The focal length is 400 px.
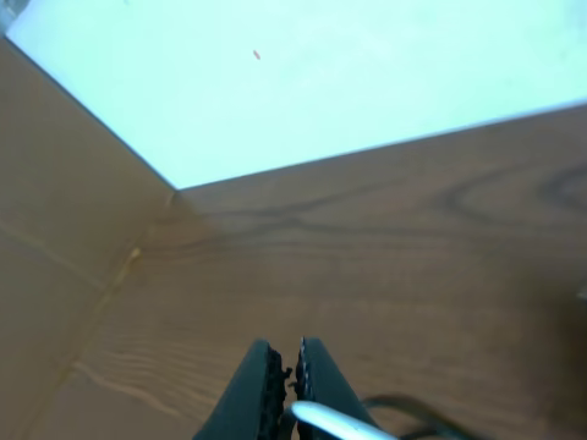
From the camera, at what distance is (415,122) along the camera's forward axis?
0.44 m

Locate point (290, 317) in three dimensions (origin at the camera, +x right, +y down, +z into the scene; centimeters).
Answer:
(-0.3, 9.8, 39.9)

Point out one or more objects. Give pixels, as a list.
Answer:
- white cable (319,419)

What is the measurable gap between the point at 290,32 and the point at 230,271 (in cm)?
28.5

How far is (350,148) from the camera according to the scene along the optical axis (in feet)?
1.67

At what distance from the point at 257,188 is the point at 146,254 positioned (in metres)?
0.23

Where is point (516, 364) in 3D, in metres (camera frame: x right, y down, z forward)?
(0.148, 0.096, 0.265)

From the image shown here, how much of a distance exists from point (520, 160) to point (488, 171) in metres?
0.03

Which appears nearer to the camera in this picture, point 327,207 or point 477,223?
point 477,223

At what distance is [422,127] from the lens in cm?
44.5

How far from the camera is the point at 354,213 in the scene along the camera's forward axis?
441 mm

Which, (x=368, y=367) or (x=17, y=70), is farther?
(x=17, y=70)

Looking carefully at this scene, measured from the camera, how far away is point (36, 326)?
548 millimetres

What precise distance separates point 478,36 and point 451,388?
0.29 meters

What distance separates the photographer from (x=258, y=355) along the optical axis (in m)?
0.08

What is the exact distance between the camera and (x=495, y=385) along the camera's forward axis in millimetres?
264

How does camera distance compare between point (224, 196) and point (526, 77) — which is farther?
point (224, 196)

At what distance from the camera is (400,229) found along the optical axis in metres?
0.39
